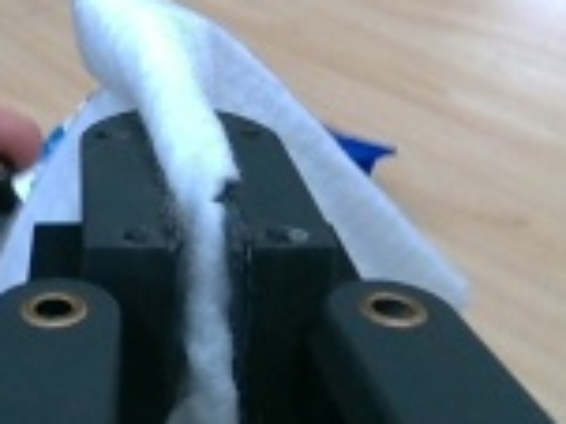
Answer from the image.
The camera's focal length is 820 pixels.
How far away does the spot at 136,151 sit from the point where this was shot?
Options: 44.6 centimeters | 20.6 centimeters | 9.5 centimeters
9.5 centimeters

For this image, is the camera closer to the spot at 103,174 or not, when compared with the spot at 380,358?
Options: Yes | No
No

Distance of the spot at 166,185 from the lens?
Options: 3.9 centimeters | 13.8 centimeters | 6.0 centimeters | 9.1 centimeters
9.1 centimeters

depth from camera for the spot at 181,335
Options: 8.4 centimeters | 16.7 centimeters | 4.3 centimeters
8.4 centimeters

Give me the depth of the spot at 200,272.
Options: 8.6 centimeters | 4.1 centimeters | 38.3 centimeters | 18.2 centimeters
8.6 centimeters

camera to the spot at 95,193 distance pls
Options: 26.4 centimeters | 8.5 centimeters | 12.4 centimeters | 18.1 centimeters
8.5 centimeters

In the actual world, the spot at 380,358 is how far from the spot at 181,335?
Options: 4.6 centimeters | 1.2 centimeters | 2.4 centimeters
2.4 centimeters

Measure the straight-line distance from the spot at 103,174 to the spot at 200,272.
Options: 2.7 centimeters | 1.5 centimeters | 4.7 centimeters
1.5 centimeters

